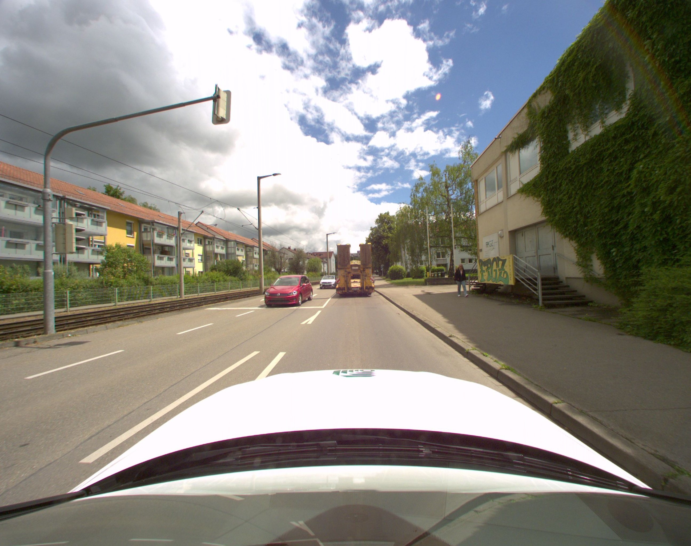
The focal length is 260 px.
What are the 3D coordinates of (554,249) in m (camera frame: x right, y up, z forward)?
(8.12, 0.85, 10.25)

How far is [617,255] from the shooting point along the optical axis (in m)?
6.98

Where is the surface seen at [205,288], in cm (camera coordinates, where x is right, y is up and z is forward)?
(-1552, -176, 2770)

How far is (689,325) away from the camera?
3.98 meters

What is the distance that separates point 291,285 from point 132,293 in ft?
44.3

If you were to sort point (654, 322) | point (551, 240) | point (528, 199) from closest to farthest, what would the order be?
point (654, 322), point (551, 240), point (528, 199)

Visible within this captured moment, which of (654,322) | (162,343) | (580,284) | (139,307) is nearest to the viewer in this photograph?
(654,322)

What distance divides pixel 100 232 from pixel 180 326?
23.6m

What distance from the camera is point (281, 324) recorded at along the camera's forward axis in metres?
8.45

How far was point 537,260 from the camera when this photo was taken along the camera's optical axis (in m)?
11.5

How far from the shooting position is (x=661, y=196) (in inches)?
216

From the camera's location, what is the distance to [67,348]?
19.9ft

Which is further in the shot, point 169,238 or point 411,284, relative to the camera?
point 169,238

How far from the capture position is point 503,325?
6.44 meters

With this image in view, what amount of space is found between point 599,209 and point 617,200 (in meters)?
0.69

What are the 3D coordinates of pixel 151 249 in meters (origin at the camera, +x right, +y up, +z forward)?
(-22.90, 2.48, 29.68)

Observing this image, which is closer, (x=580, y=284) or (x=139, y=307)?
(x=580, y=284)

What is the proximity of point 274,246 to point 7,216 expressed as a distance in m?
36.8

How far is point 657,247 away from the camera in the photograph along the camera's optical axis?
5644 millimetres

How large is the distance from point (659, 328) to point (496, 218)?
11086 mm

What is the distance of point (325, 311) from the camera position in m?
11.2

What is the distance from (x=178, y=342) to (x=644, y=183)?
11605mm
